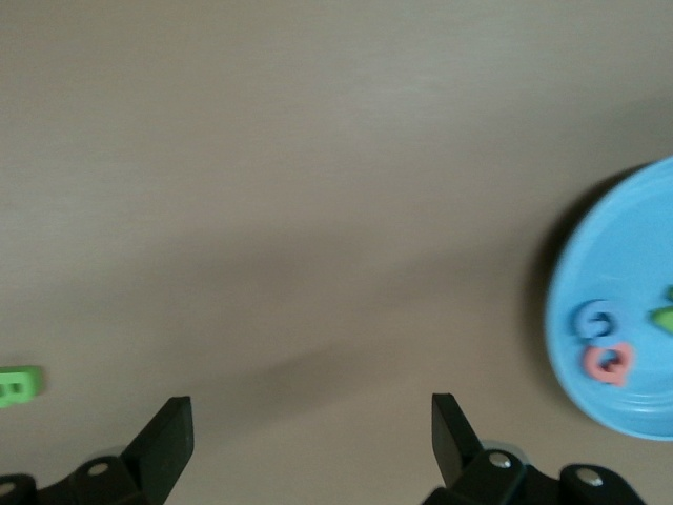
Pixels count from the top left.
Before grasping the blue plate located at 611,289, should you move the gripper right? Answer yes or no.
yes
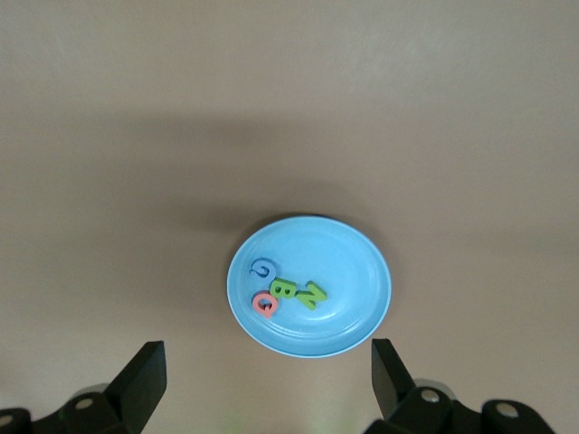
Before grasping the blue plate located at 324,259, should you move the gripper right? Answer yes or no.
yes
